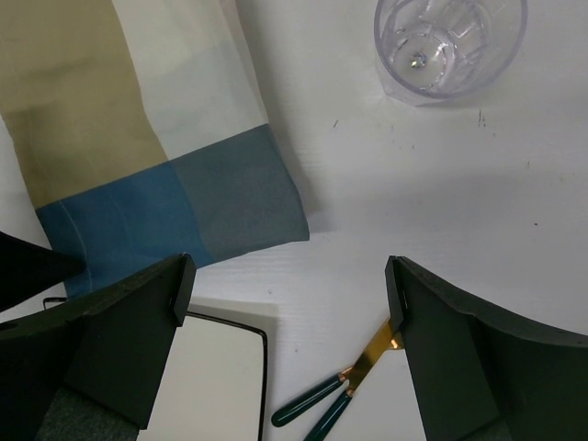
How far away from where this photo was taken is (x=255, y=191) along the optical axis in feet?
0.917

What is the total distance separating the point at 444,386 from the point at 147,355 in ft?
0.292

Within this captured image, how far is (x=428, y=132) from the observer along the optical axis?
29.6 centimetres

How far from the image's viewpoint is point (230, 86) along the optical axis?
291mm

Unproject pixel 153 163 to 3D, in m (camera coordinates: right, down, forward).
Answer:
(-0.123, -0.045, 0.298)

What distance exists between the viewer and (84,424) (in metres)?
0.082

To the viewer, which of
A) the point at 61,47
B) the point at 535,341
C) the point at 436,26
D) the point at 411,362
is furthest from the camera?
the point at 61,47

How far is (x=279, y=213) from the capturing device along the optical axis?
0.924ft

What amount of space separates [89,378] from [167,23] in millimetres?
298

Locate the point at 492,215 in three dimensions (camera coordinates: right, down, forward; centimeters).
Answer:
(16.0, -0.2, 30.1)

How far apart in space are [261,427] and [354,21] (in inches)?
14.89

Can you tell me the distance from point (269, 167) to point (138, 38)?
6.36 inches

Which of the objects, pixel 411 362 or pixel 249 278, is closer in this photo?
pixel 411 362

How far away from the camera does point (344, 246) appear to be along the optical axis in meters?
0.318

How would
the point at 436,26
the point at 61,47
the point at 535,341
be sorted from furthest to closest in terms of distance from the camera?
the point at 61,47 > the point at 436,26 > the point at 535,341

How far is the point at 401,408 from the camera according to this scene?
336 millimetres

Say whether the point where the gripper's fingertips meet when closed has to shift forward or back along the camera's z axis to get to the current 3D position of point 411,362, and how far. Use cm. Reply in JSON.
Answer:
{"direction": "back", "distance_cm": 2.4}

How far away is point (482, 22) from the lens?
0.915ft

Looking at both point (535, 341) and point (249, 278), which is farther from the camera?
point (249, 278)

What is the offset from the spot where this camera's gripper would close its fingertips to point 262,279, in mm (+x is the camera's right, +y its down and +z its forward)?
(-31, 38, 181)

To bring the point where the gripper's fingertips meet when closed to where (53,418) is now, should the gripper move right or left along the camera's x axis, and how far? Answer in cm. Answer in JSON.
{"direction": "left", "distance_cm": 4.5}

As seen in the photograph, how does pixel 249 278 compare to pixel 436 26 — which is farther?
pixel 249 278

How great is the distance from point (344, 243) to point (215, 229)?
111 millimetres

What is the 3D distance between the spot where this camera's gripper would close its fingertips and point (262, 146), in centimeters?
14.7

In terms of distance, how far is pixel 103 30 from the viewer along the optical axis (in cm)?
29.8

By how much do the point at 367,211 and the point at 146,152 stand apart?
0.191m

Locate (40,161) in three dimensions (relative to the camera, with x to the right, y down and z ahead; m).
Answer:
(-0.243, -0.053, 0.331)
